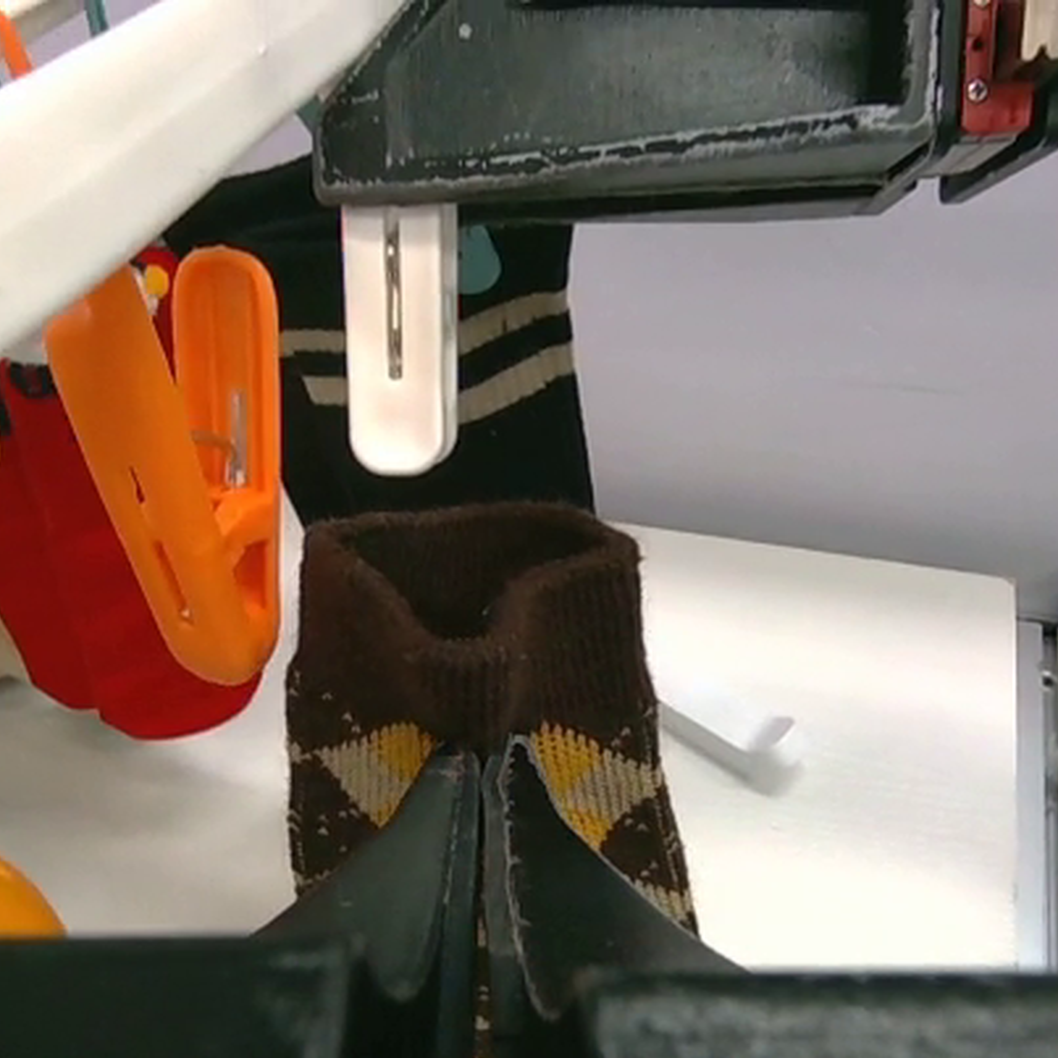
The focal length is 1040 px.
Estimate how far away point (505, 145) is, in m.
0.14
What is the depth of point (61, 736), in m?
0.60
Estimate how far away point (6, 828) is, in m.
0.56
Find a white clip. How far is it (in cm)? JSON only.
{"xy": [400, 248], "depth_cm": 15.5}
